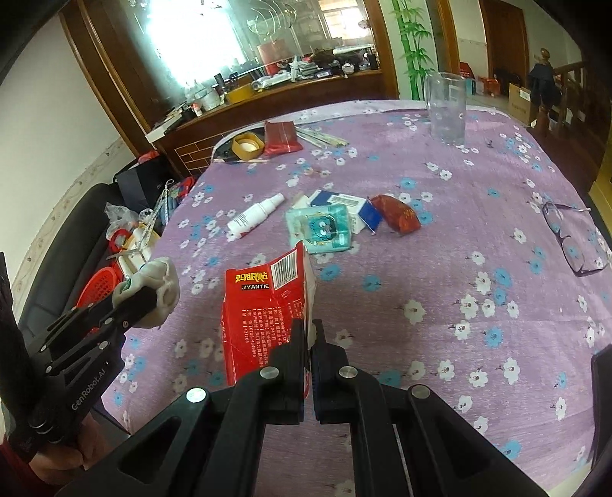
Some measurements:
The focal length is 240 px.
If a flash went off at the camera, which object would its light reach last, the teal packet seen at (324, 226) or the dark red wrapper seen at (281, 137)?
The dark red wrapper
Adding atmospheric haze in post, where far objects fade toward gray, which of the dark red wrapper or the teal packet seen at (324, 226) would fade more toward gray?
The dark red wrapper
